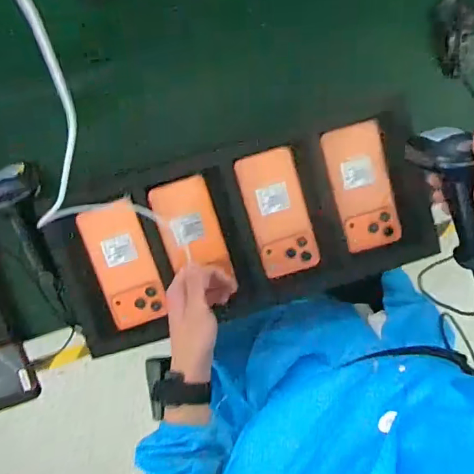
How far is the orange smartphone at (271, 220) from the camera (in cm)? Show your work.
Edges: (260, 152), (294, 273)
Real size across the view ≈ 16.6 cm
Size in pixels = √((294 - 260)² + (273 - 152)²) = 126 px
Focal length ≈ 480 px
Distance = focal length × real size / size in pixels = 480 × 16.6 / 126 = 63.2 cm
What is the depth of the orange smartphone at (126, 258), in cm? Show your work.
Edges: (102, 209), (145, 323)
Real size across the view ≈ 16.2 cm
Size in pixels = √((145 - 102)² + (323 - 209)²) = 122 px
Distance = focal length × real size / size in pixels = 480 × 16.2 / 122 = 63.7 cm
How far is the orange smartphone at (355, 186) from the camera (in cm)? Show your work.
Edges: (347, 125), (378, 246)
Real size across the view ≈ 16.6 cm
Size in pixels = √((378 - 347)² + (246 - 125)²) = 125 px
Distance = focal length × real size / size in pixels = 480 × 16.6 / 125 = 63.7 cm
